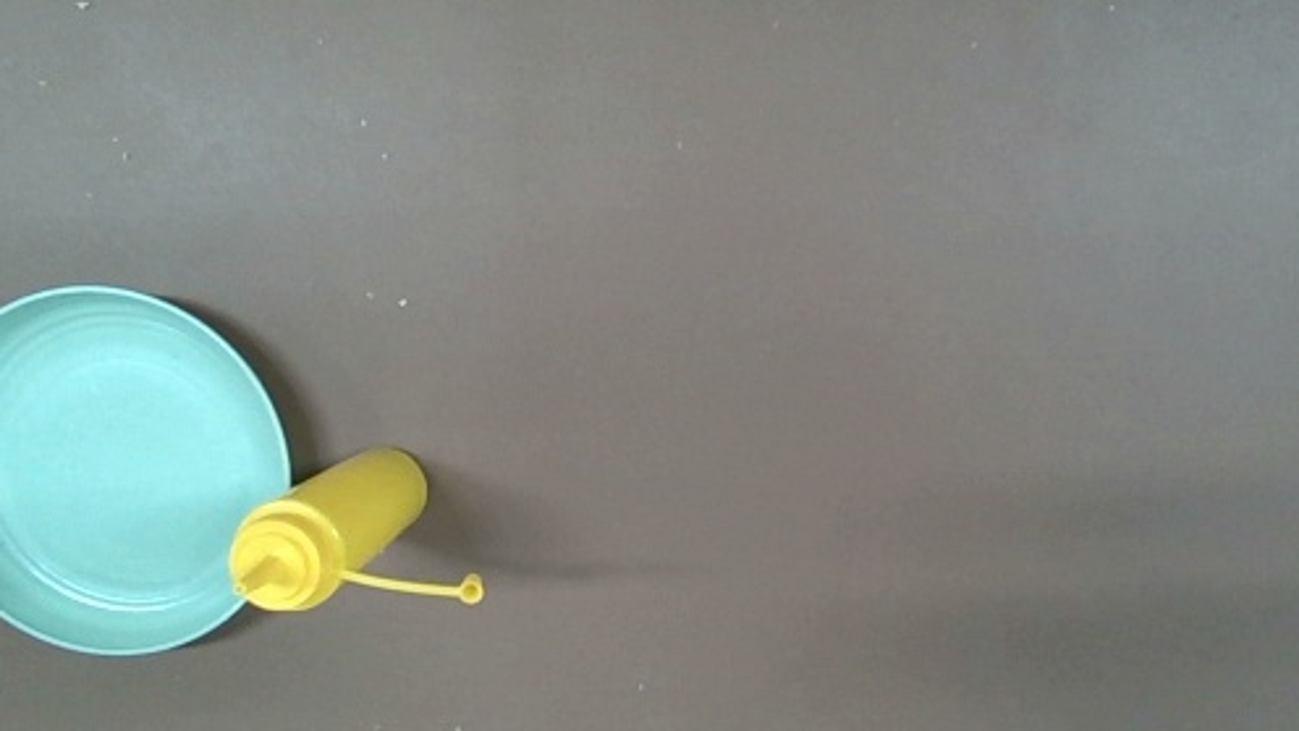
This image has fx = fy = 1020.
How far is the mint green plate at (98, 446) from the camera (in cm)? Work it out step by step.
Physical size ≈ 19.6 cm
Edge pixels: (31, 632), (162, 303)
Size in pixels = √((162 - 31)² + (632 - 303)²) = 354 px
Distance from the camera = focal length · physical size / size in pixels = 1020 · 19.6 / 354 = 56.5 cm
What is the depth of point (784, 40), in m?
0.520
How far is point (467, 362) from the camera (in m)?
0.543
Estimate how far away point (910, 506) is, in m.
0.551
